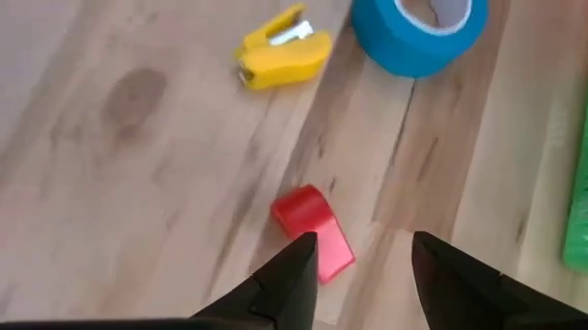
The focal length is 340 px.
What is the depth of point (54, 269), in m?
0.118
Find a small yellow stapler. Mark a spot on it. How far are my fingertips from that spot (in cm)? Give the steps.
Where the fingertips would meet: at (371, 244), depth ≈ 10.9 cm
Small yellow stapler: at (284, 51), depth ≈ 13.5 cm
Forward = object depth - fingertip depth = 13.5 - 10.9 = 2.6 cm
Right of the fingertips ≈ -3.3 cm
Down from the fingertips ≈ -7.3 cm
Straight-line distance = sqrt(forward^2 + right^2 + down^2) = sqrt(2.6^2 + (-3.3)^2 + (-7.3)^2) = 8.4 cm
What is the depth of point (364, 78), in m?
0.164
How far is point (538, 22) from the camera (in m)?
0.205
